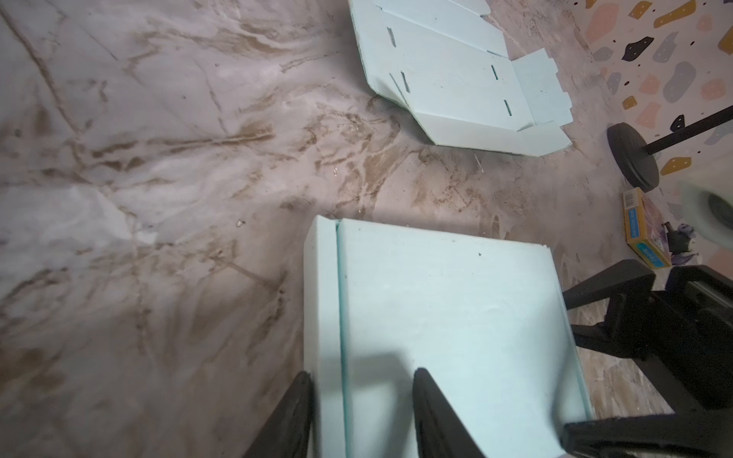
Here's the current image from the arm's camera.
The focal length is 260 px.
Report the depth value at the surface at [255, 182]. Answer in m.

roughly 0.137m

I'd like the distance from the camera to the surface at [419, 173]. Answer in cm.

roughly 19.5cm

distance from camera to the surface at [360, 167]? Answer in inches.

roughly 6.8in

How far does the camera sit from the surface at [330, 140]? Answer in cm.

roughly 16.7cm

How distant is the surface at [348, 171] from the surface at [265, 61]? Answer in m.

roughly 0.082m

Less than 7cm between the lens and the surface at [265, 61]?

no

